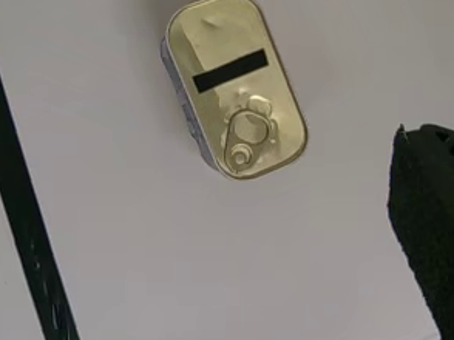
How far does the gold-lidded SPAM tin @ 232,90 extend at its longest, in cm?
10.1
For a two-finger grasp, how wide is the gold-lidded SPAM tin @ 232,90, in cm?
6.0
